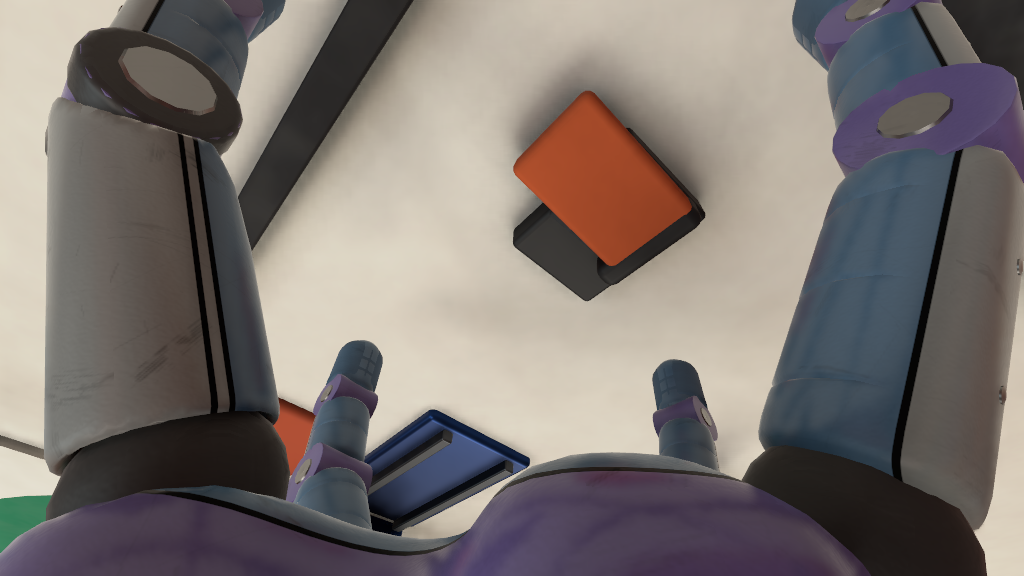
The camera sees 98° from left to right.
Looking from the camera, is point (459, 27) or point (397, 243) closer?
point (459, 27)

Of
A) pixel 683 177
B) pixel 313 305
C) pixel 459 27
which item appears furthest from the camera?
pixel 313 305

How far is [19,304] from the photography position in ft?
0.96

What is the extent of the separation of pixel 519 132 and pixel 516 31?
42mm

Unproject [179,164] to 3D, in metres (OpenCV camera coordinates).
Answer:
(-0.048, -0.018, 0.064)

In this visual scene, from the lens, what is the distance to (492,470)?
38.8 centimetres

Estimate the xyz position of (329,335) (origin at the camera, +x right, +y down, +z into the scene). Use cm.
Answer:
(-12.4, 3.2, 30.3)

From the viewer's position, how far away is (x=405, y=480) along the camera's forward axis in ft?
1.36

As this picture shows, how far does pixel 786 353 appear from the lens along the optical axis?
0.207ft

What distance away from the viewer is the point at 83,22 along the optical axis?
18.6 cm

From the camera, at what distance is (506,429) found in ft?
1.21

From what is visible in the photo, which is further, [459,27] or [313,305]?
[313,305]

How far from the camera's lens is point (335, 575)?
46mm

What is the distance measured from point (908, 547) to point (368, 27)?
0.20 m

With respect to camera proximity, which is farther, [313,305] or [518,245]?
[313,305]

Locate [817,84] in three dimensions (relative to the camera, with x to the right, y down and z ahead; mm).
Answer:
(131, -87, 191)

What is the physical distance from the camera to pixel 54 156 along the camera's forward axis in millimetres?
61

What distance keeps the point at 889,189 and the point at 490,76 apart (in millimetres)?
165

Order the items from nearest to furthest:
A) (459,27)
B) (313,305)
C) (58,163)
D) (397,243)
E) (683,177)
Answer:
(58,163) → (459,27) → (683,177) → (397,243) → (313,305)

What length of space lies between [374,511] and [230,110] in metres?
0.47

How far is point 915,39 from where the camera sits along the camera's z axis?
7.8 cm

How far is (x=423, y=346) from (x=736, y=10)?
249 mm

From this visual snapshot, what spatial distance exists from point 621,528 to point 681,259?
24.3 cm
